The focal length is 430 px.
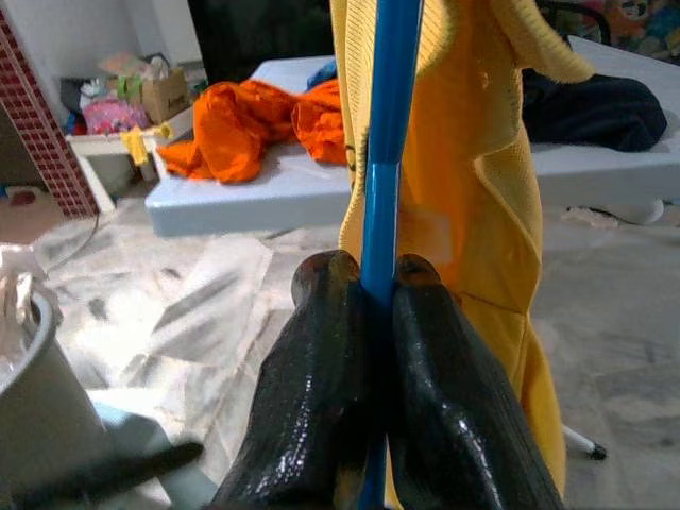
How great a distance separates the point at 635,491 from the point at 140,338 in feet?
4.217

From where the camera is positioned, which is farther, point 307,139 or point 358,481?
point 307,139

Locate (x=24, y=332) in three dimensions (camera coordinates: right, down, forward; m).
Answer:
(-0.448, 0.117, 0.612)

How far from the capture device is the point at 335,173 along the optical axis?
481mm

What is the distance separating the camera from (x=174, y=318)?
53.74 inches

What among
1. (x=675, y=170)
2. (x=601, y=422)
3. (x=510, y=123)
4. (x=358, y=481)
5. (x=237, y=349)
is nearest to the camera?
(x=358, y=481)

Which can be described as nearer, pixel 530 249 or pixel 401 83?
pixel 401 83

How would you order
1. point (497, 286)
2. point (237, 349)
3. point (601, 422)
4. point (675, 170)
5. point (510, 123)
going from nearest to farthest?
point (510, 123)
point (497, 286)
point (675, 170)
point (601, 422)
point (237, 349)

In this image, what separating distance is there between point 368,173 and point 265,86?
0.525 meters

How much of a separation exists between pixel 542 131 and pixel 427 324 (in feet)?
1.639

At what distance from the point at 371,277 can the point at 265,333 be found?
1.221 metres

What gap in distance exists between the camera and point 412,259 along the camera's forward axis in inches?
3.67

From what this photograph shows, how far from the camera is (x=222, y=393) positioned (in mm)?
1102

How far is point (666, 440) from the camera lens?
893mm

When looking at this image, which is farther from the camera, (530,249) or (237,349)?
(237,349)

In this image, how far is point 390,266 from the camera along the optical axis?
0.083m

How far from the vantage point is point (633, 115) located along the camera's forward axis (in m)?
0.456

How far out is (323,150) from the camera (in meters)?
0.491

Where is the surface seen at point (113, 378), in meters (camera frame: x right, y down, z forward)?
(-0.626, 0.356, 1.188)

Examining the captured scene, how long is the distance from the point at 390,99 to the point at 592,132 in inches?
19.16

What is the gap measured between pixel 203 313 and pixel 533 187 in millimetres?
1337

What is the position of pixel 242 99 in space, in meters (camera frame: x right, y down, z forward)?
(-0.120, -0.188, 0.535)

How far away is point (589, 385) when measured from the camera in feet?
3.316
